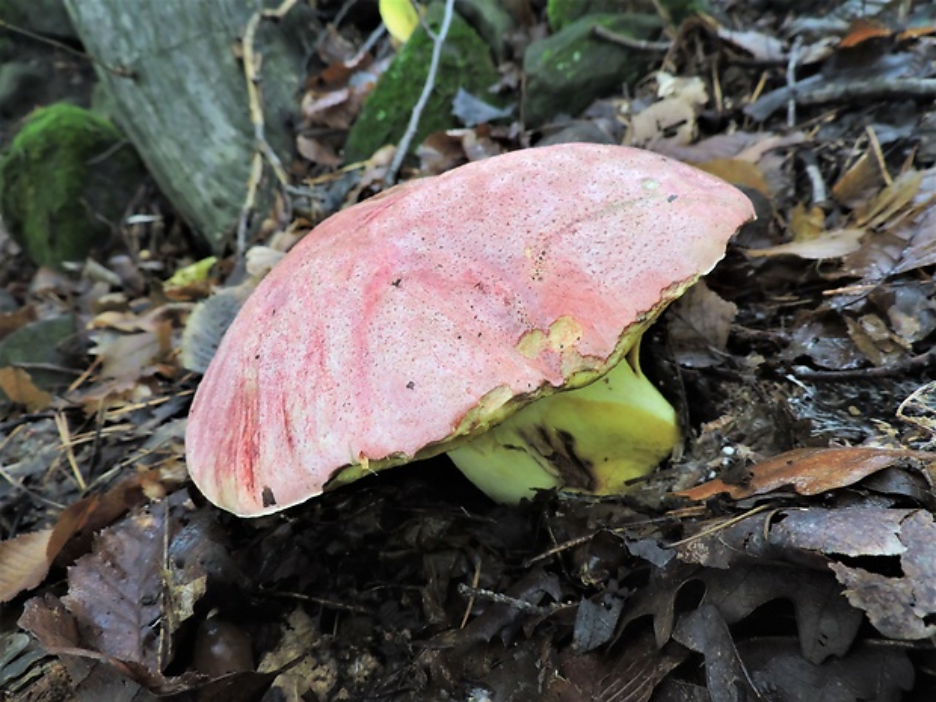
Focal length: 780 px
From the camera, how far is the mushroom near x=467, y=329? About 16.3 centimeters from the camera.
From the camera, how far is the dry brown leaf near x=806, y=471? About 16.7 centimeters from the camera.
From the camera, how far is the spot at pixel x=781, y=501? About 16.6 centimeters from the camera.
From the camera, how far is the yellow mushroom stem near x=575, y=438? About 20.1 centimeters from the camera.
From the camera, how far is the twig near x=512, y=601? About 18.9 centimeters from the camera.
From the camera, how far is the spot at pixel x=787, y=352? About 22.0 centimeters from the camera.
